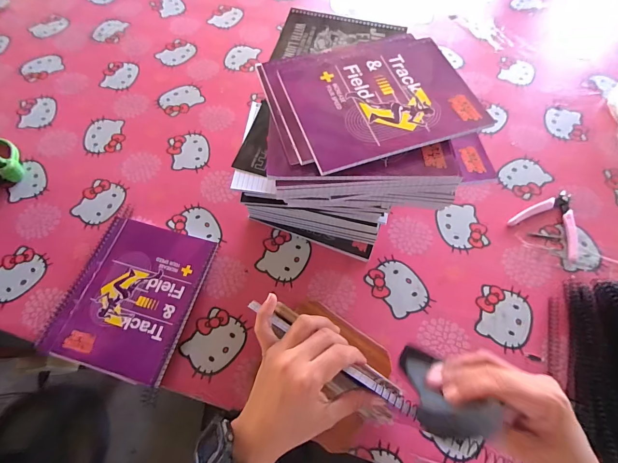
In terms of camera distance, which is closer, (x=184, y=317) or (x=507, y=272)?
(x=184, y=317)

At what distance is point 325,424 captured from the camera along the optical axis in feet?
0.89

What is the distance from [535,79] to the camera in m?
0.65

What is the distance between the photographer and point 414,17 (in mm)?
737

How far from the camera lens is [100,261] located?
0.47 metres

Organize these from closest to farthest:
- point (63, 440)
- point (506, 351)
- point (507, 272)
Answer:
point (506, 351)
point (507, 272)
point (63, 440)

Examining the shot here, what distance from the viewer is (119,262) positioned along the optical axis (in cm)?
46.2

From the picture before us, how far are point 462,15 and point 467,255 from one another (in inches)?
23.75

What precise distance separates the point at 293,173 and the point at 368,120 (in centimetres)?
9.7

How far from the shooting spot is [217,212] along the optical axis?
0.53 m

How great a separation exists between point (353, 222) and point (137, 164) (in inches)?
15.25

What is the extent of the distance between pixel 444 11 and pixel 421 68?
20.62 inches

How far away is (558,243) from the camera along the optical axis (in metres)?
0.49

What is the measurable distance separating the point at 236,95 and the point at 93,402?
1.16 metres

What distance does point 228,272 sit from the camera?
0.48 metres

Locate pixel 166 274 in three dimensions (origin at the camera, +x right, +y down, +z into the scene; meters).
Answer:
(-0.201, 0.060, 0.461)

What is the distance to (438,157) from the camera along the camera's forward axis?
1.143 ft

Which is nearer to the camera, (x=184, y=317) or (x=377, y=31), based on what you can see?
(x=184, y=317)

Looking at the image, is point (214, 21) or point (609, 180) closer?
point (609, 180)

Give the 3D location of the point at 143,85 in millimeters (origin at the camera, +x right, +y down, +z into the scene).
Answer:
(-329, -292, 652)

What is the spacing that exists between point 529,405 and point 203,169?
1.725ft

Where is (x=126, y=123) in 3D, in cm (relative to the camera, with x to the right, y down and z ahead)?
(-34.0, -20.1, 60.9)

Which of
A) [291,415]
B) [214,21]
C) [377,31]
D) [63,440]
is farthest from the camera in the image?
[63,440]
